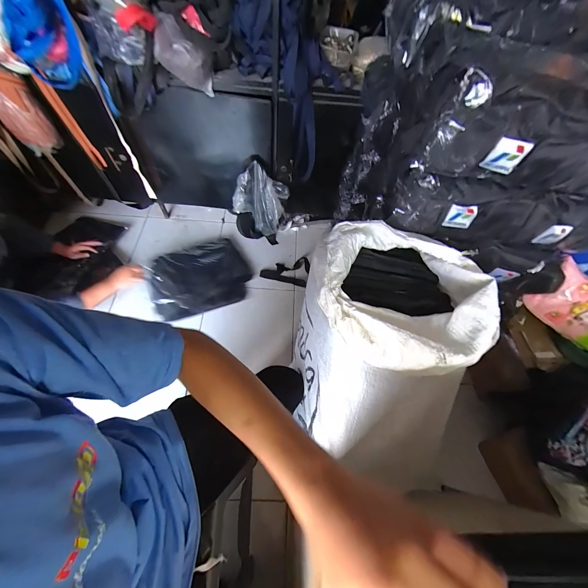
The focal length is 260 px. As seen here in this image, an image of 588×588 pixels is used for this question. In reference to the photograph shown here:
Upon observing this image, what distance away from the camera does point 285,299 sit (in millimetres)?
1246

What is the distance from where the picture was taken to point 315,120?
94.1 centimetres

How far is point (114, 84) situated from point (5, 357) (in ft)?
3.495

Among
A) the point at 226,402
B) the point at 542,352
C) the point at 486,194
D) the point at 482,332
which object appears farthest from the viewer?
the point at 542,352

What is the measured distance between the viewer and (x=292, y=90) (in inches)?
33.41

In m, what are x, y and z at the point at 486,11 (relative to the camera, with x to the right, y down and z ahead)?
(0.374, -0.548, 0.508)

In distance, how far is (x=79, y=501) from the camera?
0.207 metres

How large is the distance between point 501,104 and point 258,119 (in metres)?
0.850

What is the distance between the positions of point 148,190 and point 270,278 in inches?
27.52

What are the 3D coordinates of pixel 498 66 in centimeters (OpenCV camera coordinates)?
(31.3, -34.8, 40.1)

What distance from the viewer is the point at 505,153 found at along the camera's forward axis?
0.465 meters

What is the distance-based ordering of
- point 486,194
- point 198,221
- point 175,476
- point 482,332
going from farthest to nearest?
point 198,221 → point 486,194 → point 482,332 → point 175,476

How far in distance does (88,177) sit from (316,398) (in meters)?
1.371

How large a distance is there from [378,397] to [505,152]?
1.667 ft

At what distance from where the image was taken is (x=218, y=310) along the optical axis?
1.164 metres

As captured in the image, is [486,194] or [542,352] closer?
[486,194]

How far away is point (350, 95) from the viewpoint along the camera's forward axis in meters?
0.877

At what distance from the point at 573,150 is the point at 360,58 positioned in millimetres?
670

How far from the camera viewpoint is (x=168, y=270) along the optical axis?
44.50 inches

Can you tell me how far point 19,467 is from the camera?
15.8 cm

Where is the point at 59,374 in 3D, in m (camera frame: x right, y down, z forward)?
(-0.181, 0.062, 0.201)

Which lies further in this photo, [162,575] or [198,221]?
[198,221]

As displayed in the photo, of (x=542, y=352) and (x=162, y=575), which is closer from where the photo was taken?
(x=162, y=575)
